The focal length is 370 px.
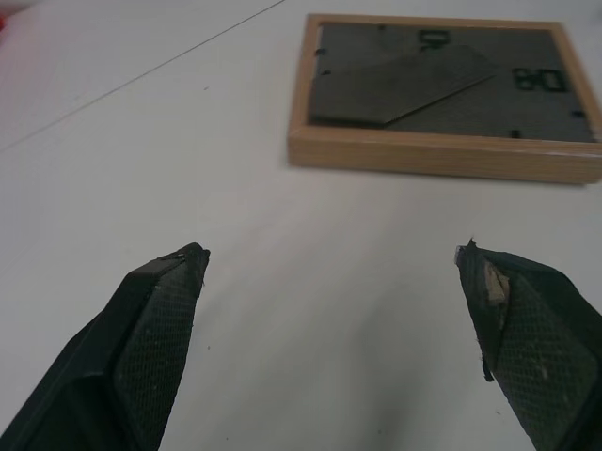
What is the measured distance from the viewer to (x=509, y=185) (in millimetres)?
193

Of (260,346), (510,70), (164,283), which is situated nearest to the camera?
(164,283)

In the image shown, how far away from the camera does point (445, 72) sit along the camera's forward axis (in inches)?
8.13

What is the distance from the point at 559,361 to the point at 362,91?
169mm

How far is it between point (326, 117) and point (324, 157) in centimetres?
2.0

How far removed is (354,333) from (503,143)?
11.8 centimetres

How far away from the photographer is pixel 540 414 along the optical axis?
6.7cm

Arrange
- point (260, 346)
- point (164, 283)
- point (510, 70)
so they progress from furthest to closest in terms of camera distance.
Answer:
point (510, 70) → point (260, 346) → point (164, 283)

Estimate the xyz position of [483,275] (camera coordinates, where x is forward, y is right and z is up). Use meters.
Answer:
(0.086, 0.043, -0.011)

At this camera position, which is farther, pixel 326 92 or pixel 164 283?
pixel 326 92

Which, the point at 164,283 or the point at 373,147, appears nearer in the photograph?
the point at 164,283

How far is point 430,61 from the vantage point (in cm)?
21.1

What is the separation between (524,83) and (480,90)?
0.03m

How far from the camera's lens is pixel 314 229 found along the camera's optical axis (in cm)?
18.2

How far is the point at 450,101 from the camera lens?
195 mm

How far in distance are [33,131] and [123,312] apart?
230 millimetres

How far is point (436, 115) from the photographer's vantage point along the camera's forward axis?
19.0 centimetres

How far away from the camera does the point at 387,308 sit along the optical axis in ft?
0.51

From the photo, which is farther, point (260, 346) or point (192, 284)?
point (260, 346)

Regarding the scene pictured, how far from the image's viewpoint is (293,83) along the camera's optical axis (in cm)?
23.8

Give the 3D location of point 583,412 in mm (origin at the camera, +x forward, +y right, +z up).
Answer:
(58, 45, -29)

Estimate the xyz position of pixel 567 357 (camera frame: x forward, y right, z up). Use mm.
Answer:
(61, 44, -22)

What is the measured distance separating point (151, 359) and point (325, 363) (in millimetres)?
92
